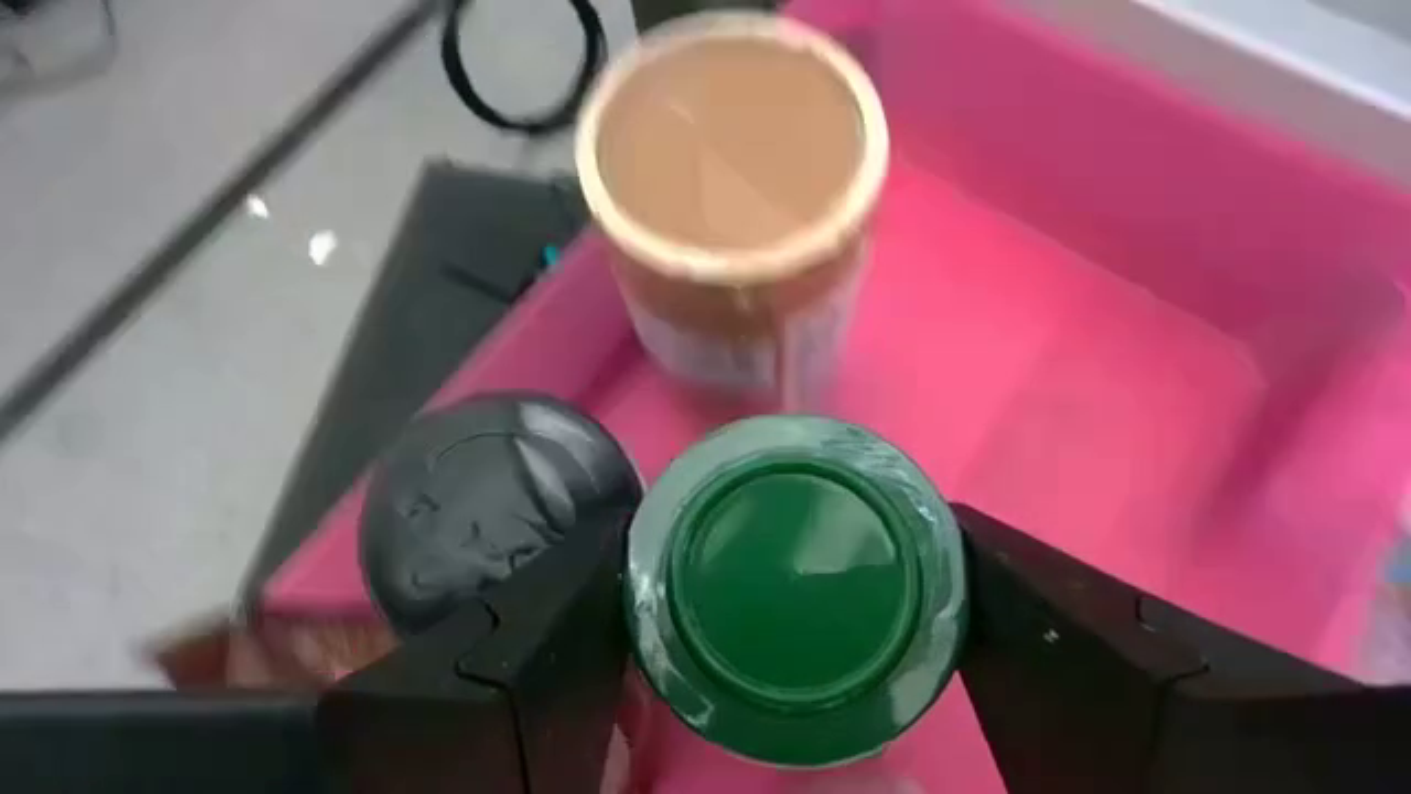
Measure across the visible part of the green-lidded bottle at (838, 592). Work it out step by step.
Physical size ~ 4.0 cm
Edge pixels: (625, 592), (966, 592)
Size in the image = 966 - 625 = 341 px
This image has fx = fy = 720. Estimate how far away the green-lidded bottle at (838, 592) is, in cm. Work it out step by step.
Distance from the camera = focal length * physical size / size in the image = 720 * 4.0 / 341 = 8.4 cm
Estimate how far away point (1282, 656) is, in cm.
6.1
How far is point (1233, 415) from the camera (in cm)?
20.8
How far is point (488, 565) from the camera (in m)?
0.101
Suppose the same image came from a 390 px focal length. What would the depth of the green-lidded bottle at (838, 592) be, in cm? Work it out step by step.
Distance from the camera = focal length * physical size / size in the image = 390 * 4.0 / 341 = 4.6 cm
